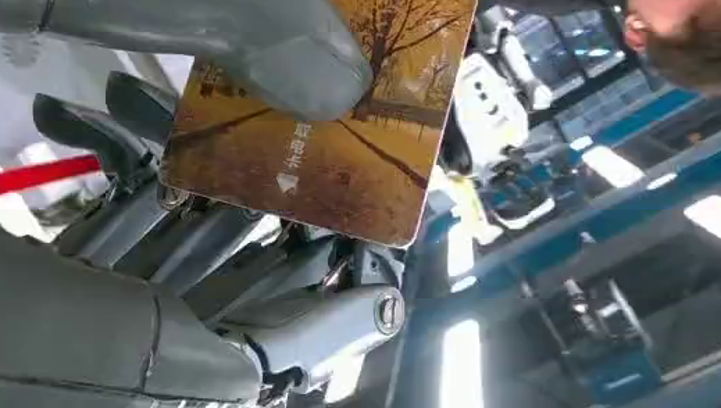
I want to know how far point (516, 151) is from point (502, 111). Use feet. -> Estimated: 0.6 feet.
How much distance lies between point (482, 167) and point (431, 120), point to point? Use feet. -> They're about 6.9 feet apart.
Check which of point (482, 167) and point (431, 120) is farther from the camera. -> Looks like point (482, 167).
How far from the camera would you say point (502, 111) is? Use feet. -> 7.0 feet or so.
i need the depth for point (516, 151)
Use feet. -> 7.2 feet, roughly.
